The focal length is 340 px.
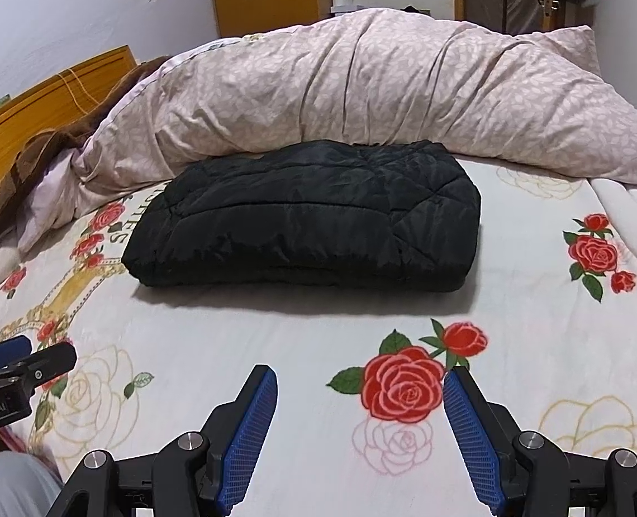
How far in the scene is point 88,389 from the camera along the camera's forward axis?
0.372 metres

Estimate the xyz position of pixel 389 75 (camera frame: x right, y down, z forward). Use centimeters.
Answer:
(14.1, -40.2, 66.1)

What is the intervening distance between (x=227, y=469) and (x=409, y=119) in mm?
736

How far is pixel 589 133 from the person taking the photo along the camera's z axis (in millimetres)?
473

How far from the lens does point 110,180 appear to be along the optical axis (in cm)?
79.0

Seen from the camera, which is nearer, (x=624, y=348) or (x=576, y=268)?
(x=624, y=348)

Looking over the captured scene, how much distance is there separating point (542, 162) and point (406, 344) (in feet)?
1.665

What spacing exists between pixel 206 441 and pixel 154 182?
88.7 cm

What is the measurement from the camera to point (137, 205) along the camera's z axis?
29.87 inches

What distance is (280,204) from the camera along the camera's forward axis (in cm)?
41.9

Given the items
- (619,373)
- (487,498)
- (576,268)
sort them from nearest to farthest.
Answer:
(487,498)
(619,373)
(576,268)

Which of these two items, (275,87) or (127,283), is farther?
(275,87)

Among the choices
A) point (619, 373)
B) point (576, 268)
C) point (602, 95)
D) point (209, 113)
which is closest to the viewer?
point (619, 373)

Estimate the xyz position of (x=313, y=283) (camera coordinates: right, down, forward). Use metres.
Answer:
(-0.007, 0.030, 0.415)

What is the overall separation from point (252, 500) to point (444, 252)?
32.5 cm

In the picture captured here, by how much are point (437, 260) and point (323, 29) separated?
72.2 cm

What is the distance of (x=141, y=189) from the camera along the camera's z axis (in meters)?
0.823

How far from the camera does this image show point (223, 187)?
478 millimetres

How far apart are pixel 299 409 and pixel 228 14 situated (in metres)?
2.739

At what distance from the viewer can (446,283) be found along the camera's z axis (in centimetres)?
36.9

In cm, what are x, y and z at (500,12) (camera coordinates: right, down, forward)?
(145.5, -217.3, 207.4)

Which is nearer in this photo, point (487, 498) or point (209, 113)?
point (487, 498)

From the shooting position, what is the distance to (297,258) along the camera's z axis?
0.392m
